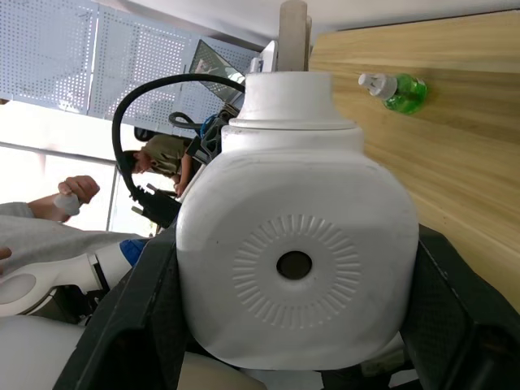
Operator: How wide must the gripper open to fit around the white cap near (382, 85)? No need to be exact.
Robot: 0.02 m
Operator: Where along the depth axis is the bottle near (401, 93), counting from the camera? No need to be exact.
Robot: 0.36 m
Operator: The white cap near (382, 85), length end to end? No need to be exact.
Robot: 0.04 m
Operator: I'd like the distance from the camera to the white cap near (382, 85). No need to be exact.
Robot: 0.35 m
